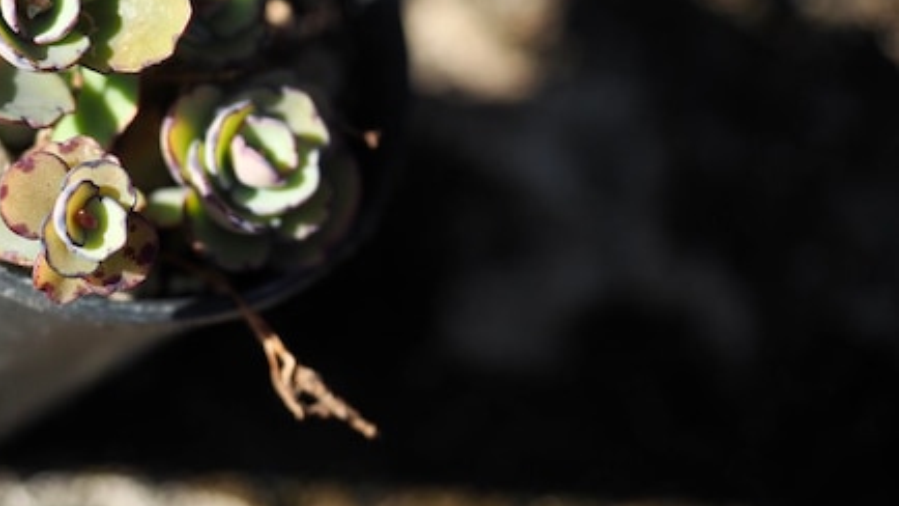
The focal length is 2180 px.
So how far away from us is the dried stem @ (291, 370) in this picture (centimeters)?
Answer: 23.7 centimeters
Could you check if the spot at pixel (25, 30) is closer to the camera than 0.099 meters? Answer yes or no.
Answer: no
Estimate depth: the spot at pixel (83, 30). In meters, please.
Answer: 0.220 meters
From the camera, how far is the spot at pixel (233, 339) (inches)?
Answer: 12.9 inches
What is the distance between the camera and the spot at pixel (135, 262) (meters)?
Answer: 0.223 meters
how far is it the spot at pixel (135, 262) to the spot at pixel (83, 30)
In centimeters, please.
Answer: 2.4 centimeters
